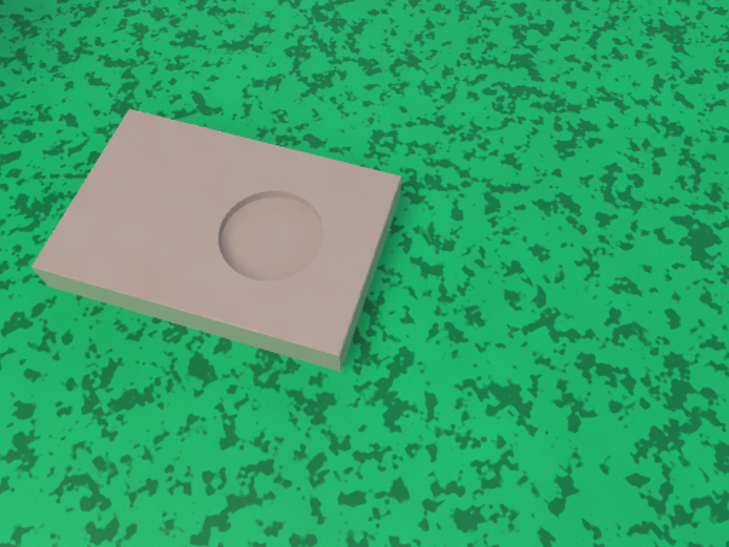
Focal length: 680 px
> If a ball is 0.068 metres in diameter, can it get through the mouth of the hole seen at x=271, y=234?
No
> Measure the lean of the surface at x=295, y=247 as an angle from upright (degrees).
90
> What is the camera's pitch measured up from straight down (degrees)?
29
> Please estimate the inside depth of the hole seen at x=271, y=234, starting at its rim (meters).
0.004
